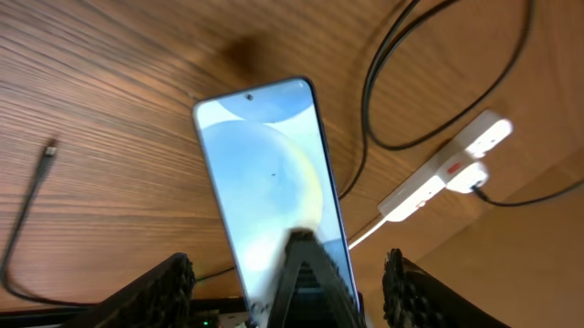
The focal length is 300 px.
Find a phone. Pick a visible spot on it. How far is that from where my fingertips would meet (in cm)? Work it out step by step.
Where the fingertips would meet: at (290, 269), depth ~ 9.5 cm
Phone: at (258, 124), depth ~ 17.4 cm
Forward = object depth - fingertip depth = 17.4 - 9.5 = 7.9 cm
Right of the fingertips ~ -1.9 cm
Down from the fingertips ~ -5.7 cm
Distance = sqrt(forward**2 + right**2 + down**2) = sqrt(7.9**2 + (-1.9)**2 + (-5.7)**2) = 9.9 cm
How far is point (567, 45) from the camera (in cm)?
34.8
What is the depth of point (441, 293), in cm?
6.8
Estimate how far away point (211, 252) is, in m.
0.40
